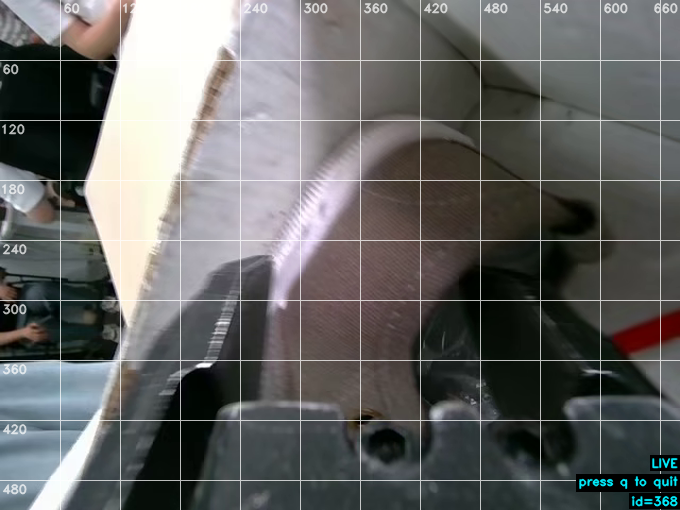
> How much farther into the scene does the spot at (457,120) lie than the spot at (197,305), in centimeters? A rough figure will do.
5
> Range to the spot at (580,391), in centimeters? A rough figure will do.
6
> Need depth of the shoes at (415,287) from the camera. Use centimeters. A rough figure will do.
9
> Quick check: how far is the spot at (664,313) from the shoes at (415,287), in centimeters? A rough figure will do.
6
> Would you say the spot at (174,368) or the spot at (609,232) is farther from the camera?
spot at (609,232)
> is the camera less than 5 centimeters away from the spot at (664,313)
no
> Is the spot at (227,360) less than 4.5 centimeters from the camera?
no
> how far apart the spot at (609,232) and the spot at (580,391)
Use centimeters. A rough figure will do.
4
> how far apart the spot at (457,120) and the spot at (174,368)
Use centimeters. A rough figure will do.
11
